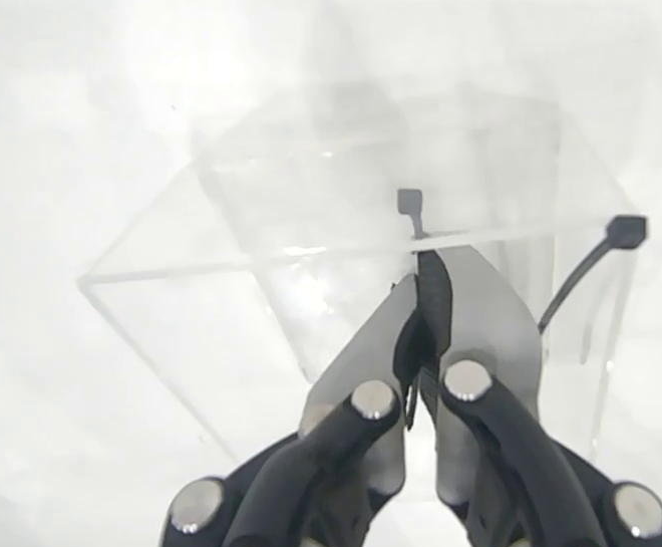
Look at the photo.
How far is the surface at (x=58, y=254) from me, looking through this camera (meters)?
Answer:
around 0.144 m
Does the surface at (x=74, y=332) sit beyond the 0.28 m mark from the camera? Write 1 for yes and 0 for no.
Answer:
0
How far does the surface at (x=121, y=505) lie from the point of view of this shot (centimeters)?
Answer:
around 26.4 cm
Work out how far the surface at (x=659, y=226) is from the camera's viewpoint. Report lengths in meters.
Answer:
around 0.103 m
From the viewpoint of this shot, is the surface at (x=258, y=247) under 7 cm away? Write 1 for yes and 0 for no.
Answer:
0
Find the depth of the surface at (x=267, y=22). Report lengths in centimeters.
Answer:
around 9.2 cm
